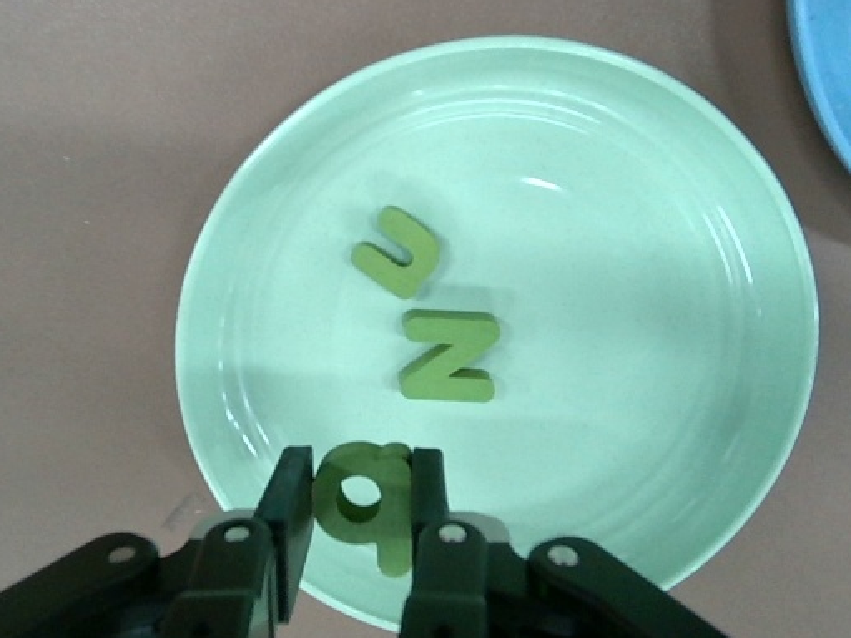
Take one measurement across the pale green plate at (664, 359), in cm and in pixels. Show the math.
Actual size ≈ 18.9 cm
Edge pixels: (198, 238), (817, 351)
Size in the image = sqrt((817 - 198)^2 + (351 - 238)^2) = 629 px
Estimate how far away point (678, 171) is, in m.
0.20
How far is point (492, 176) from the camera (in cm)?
20.4
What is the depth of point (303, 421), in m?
0.22
